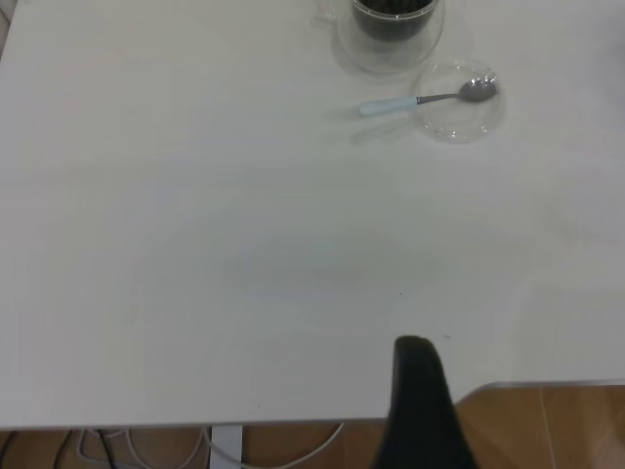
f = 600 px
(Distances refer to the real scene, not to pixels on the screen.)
Between point 15,256 and point 516,419, the distance is 1039 mm.
Relative to the camera, point 15,256 sits at a depth of 510 mm.
Of point 516,419 and point 470,234, nearest the camera position is point 470,234.
Point 377,419 sits 94 mm from the camera.
Out of point 217,21 and point 444,197, the one further from the camera is point 217,21.
The z-distance from the camera to point 392,370 is 108 mm.
Measured in 3D, the distance from point 392,370 to point 444,197 is 432 mm.
